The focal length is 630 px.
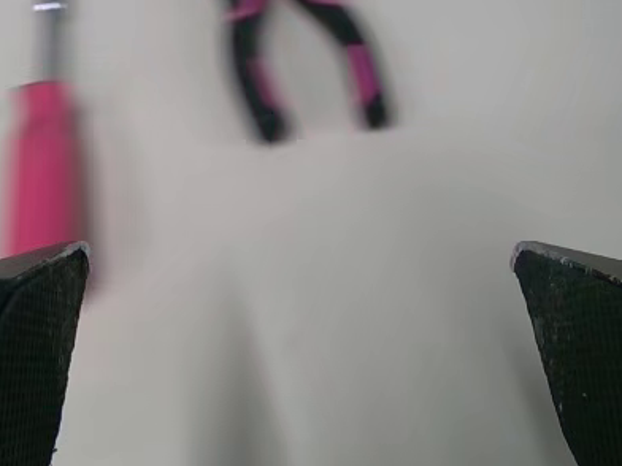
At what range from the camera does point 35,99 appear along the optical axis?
0.653ft

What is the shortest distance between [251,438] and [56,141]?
111 millimetres

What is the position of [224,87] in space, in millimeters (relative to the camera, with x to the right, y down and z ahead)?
(-32, -53, 225)

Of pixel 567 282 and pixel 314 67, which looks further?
pixel 314 67

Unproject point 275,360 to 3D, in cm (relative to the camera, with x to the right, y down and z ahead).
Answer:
(-1.0, 3.4, 16.7)

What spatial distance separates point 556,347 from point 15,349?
7.3 centimetres

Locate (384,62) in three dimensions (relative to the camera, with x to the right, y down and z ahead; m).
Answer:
(0.028, -0.065, 0.239)

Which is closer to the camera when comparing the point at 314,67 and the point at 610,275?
the point at 610,275

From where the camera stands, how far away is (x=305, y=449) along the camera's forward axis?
0.15 m

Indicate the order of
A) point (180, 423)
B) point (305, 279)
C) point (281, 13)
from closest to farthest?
point (180, 423) < point (305, 279) < point (281, 13)

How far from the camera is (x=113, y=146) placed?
206 millimetres

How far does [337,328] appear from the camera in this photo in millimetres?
173

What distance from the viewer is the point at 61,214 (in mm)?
175

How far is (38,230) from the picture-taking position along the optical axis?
167 millimetres

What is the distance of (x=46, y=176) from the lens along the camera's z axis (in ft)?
0.59

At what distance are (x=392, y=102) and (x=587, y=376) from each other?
0.16 meters

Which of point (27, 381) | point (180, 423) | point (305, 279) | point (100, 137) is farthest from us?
point (100, 137)

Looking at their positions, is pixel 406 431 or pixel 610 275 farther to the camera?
pixel 406 431

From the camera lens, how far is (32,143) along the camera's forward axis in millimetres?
185

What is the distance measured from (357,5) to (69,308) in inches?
8.13

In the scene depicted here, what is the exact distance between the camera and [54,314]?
8.2cm

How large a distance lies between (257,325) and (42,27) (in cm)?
15.6

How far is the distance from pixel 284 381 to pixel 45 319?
0.09 meters
